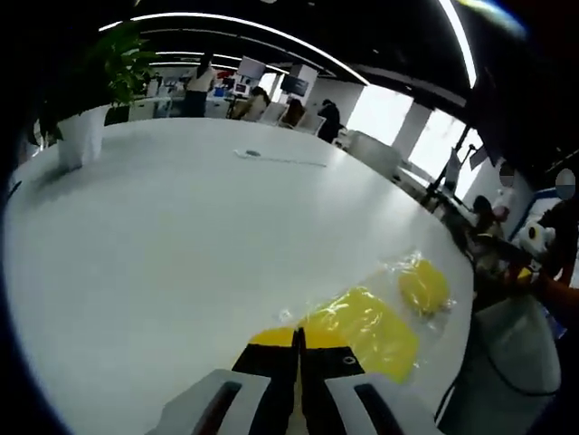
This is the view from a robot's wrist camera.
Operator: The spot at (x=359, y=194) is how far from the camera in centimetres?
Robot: 45.9 cm
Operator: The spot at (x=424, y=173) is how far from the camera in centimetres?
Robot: 325.1 cm
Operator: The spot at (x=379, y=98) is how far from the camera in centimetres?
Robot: 364.7 cm
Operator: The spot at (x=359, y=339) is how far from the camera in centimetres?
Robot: 12.3 cm
